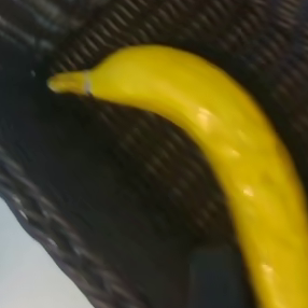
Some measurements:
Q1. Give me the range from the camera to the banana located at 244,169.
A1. 11 inches, roughly.

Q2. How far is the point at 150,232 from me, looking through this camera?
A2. It's 12 inches away.

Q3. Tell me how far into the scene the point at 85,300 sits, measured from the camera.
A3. Approximately 12 inches.

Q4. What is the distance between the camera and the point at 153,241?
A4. The depth is 11 inches.

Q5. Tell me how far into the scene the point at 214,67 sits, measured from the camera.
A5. Roughly 12 inches.

